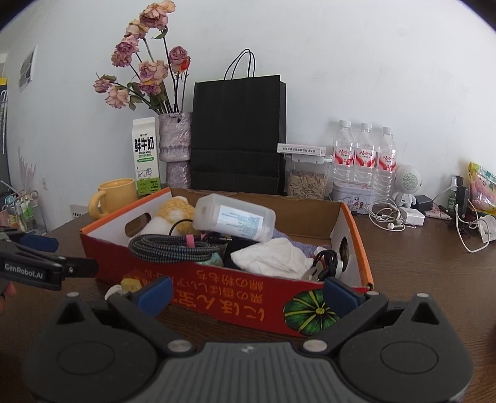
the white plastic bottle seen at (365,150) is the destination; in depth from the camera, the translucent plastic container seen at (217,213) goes farther
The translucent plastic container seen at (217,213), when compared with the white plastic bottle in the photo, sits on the left.
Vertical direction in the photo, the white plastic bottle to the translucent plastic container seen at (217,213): down.
